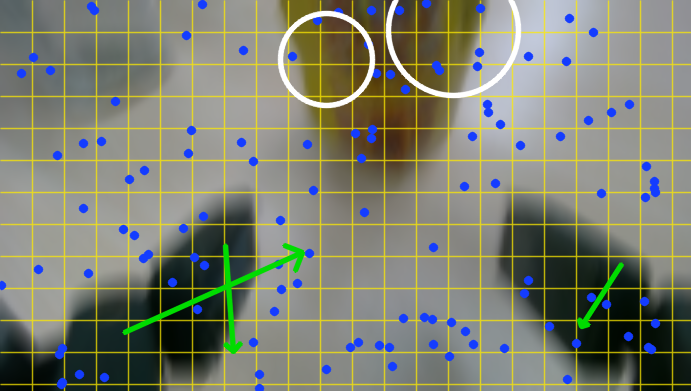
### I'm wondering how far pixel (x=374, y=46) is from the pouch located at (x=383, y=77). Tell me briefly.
roughly 1.2cm

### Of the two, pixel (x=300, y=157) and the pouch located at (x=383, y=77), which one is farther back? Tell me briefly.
Pixel (x=300, y=157) is the more distant one.

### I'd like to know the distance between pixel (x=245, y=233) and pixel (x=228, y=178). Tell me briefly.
Roughly 9.2cm in a straight line.

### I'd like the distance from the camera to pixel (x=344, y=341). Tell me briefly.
12.3cm from the camera.

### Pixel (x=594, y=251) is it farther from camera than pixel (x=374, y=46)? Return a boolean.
False

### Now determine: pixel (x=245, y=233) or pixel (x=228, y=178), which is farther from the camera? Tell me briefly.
Pixel (x=228, y=178), I'd say.

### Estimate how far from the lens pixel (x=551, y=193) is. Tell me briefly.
It's about 15.6cm away.

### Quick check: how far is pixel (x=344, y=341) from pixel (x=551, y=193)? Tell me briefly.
roughly 11.1cm

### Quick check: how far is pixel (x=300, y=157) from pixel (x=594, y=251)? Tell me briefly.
It's about 13.2cm.

